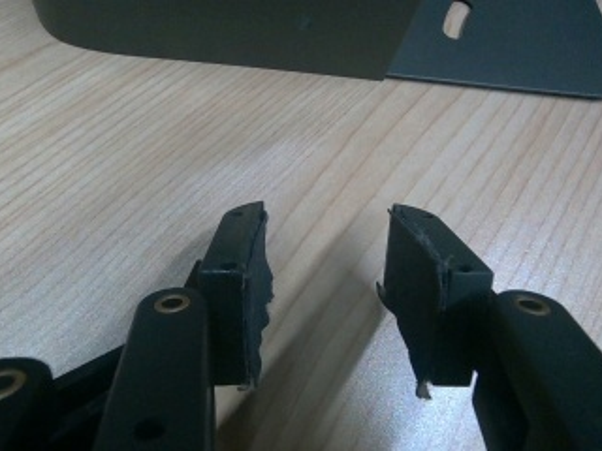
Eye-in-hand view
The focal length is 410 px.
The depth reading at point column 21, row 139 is 0.116 metres.
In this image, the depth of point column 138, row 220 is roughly 0.111 metres.
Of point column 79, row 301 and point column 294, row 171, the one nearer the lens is point column 79, row 301.
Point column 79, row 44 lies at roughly 0.131 metres from the camera.
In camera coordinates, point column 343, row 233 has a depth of 0.119 metres.
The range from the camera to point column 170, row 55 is 0.135 metres.
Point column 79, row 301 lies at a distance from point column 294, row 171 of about 0.069 metres.
